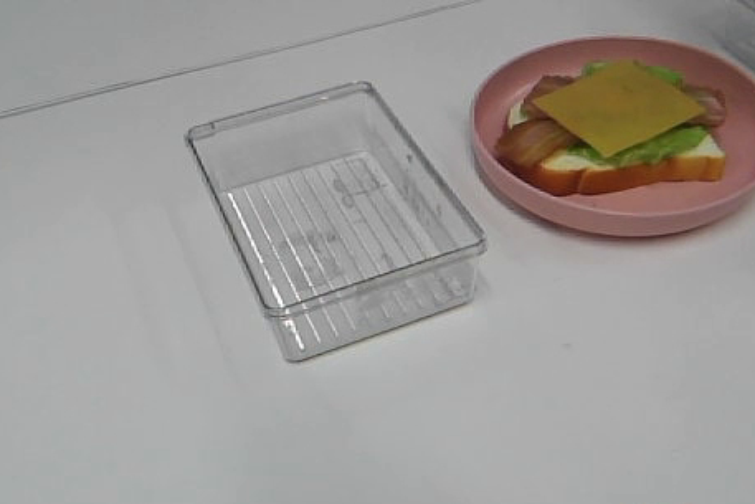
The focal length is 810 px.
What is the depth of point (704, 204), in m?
0.508
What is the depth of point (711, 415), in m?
0.435
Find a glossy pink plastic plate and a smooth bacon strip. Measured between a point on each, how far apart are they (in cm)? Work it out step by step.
Glossy pink plastic plate: pixel (669, 207), depth ≈ 53.9 cm
Smooth bacon strip: pixel (534, 139), depth ≈ 55.2 cm
Gap in the image plane ≈ 10.0 cm
Depth gap = 55.2 - 53.9 = 1.3 cm
Distance = √(gap in the image plane² + depth gap²) = √(10.0² + 1.3²) = 10.1 cm
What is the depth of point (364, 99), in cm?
56.4
